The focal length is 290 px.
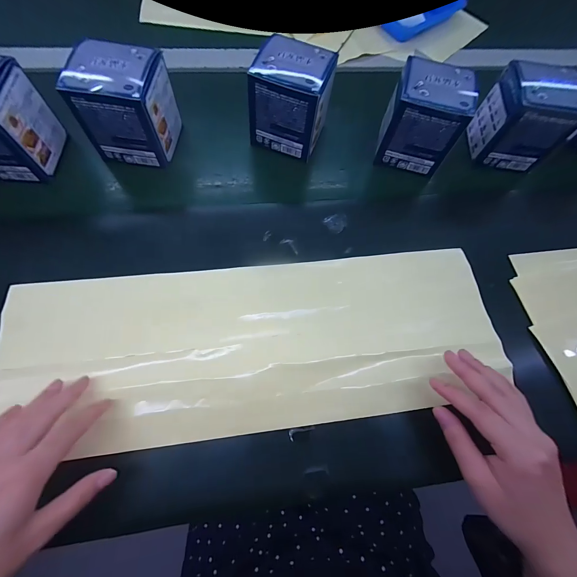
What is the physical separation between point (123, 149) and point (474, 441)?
45.4 centimetres

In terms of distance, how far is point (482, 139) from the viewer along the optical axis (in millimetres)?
384

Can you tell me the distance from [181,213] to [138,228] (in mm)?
73

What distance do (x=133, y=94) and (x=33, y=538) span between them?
0.355 meters

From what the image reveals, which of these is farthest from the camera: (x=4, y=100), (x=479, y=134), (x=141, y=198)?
(x=141, y=198)

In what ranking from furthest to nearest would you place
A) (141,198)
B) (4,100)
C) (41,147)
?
1. (141,198)
2. (41,147)
3. (4,100)

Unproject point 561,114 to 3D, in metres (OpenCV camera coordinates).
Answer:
(0.302, -0.193, 0.323)

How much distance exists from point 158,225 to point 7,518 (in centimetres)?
40.7

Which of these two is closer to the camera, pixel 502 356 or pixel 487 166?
pixel 502 356

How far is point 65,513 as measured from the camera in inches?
7.53

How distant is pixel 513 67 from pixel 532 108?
0.074m

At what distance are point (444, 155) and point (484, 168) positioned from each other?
3.76 inches

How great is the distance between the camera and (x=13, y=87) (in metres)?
0.289

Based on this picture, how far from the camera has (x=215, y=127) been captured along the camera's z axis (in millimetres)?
511

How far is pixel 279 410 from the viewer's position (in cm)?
29.6

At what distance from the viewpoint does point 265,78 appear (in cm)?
30.9

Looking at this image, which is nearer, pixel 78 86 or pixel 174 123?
pixel 78 86

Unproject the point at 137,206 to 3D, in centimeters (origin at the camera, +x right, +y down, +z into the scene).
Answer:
(-23.5, -12.7, 45.3)

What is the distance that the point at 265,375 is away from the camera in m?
0.304

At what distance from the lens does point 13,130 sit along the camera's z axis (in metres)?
0.290

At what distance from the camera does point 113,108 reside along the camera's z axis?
0.293 meters

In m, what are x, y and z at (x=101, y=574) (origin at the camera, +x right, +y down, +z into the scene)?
(-0.290, 0.445, 0.452)

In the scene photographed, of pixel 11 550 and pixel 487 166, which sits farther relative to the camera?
pixel 487 166
